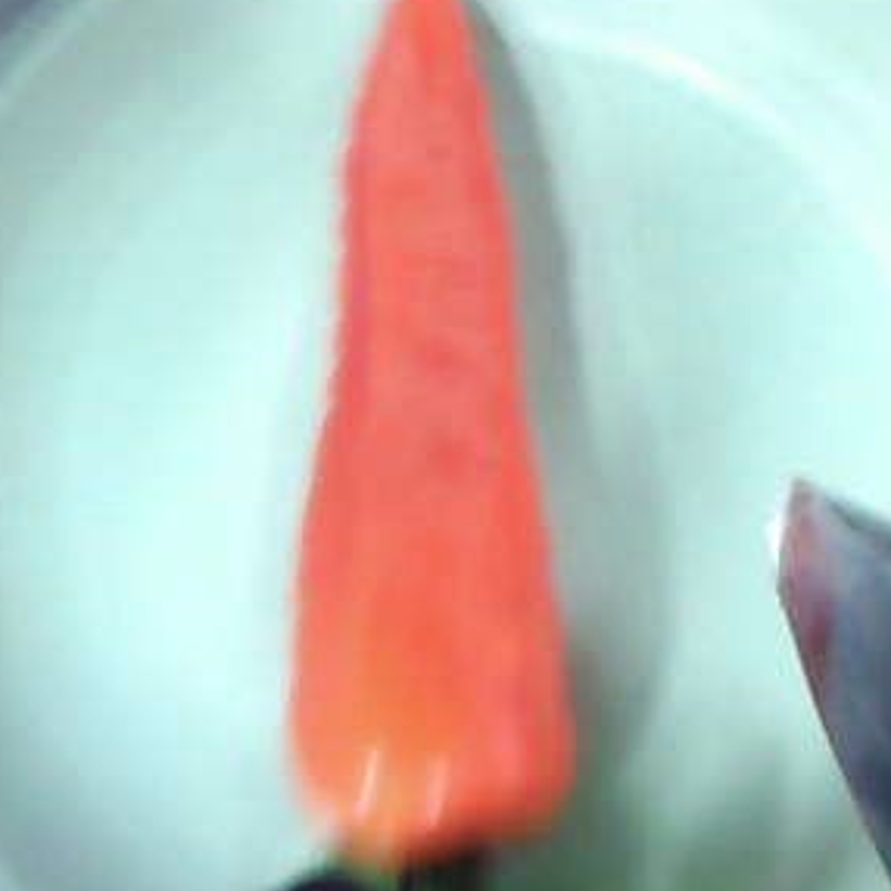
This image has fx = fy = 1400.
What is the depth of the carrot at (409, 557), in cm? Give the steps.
Real span: about 11.2 cm
Edge pixels: (354, 103), (446, 854)
Span in pixels = sqrt((446 - 354)^2 + (854 - 103)^2) = 757 px
Distance from the camera = focal length * real span / span in pixels = 1400 * 11.2 / 757 = 20.7 cm
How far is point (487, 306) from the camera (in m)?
0.210
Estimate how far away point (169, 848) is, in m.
0.224
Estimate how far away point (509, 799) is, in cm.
18.4
